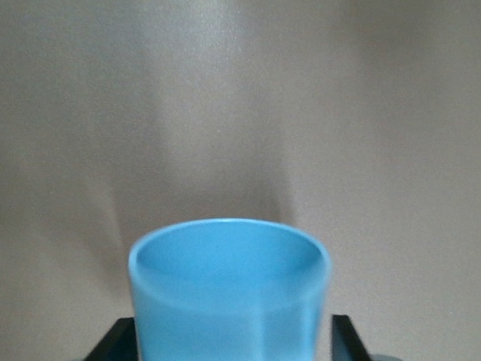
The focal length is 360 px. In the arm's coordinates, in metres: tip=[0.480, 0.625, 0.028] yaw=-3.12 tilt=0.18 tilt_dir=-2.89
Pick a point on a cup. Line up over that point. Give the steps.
Cup: pixel (234, 305)
Going straight down, the gripper lands at: (235, 326)
Error right in the image ≈ -0.006 m
Error up in the image ≈ 0.030 m
Image right, in the arm's axes = (cos(yaw), sin(yaw)) = (cos(-3.12), sin(-3.12)) = (-1.000, -0.022)
Image up, in the arm's axes = (-sin(yaw), cos(yaw)) = (0.022, -1.000)
Move = error right × image right + error up × image up = -0.006 × (-1.000, -0.022) + 0.030 × (0.022, -1.000) = (0.007, -0.030) m
Target = tip + move = (0.480, 0.625) + (0.007, -0.030) = (0.487, 0.595) m
Length of the move = √(0.007² + (-0.030)²) = 0.031 m
Lined up before moving (within 0.02 m)? 0.031 ≥ 0.02, so no
